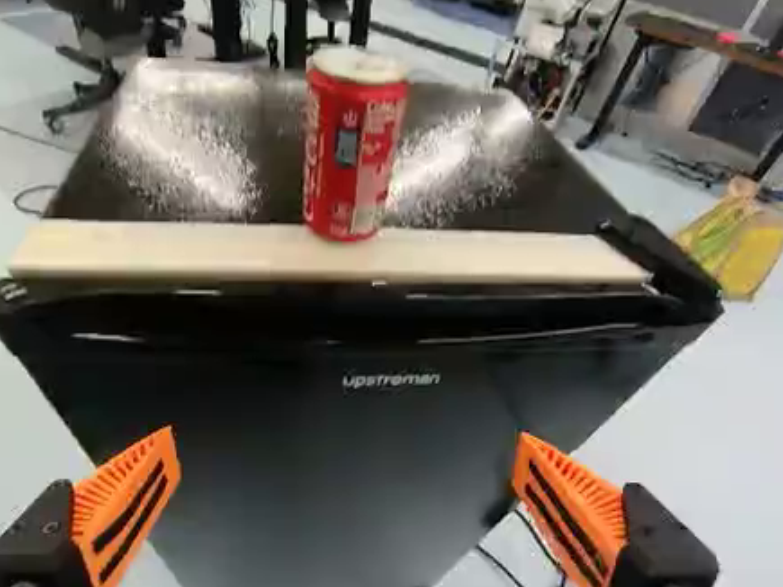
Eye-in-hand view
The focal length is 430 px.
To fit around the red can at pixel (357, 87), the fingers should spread 2.2 inches.
